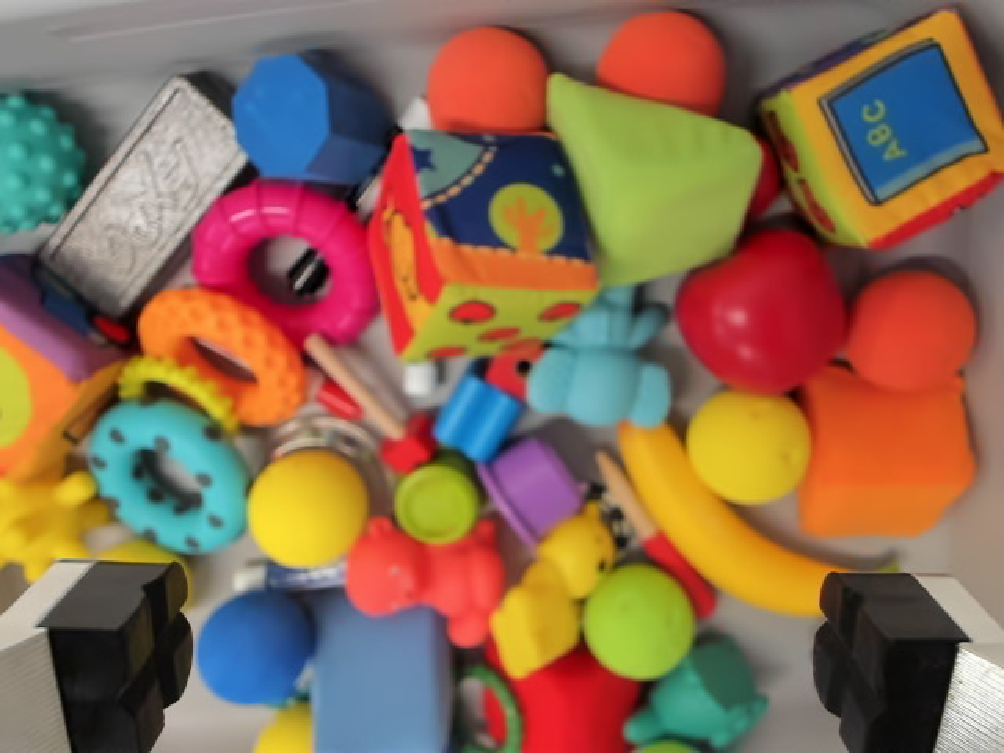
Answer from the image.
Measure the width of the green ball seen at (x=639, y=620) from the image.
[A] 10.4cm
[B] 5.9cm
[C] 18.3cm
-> B
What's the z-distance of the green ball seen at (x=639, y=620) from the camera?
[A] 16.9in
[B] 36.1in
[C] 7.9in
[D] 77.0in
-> A
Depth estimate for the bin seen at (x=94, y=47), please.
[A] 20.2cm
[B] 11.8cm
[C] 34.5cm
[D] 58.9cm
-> C
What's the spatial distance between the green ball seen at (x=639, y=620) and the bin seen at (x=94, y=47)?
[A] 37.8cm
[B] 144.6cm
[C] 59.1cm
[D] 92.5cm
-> A
